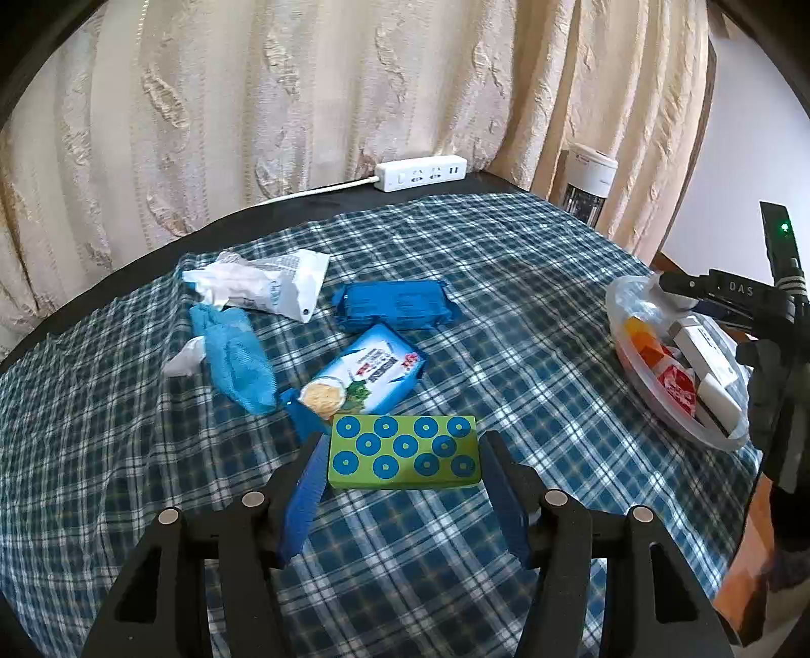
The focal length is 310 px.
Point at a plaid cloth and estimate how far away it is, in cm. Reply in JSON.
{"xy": [156, 425], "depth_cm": 16.3}
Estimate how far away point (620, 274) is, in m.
0.333
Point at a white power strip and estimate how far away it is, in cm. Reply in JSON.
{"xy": [400, 174], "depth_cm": 43.9}
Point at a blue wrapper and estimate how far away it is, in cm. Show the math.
Position in the image: (403, 304)
Opposite edges: (334, 308), (454, 303)
Size in pixels = sqrt((454 - 334)^2 + (308 - 303)^2) = 120 px
Physical size: about 9.7 cm
Depth = focal length * physical size / size in pixels = 310 * 9.7 / 120 = 25.1 cm
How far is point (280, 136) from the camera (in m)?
0.324
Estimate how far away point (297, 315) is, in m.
0.242
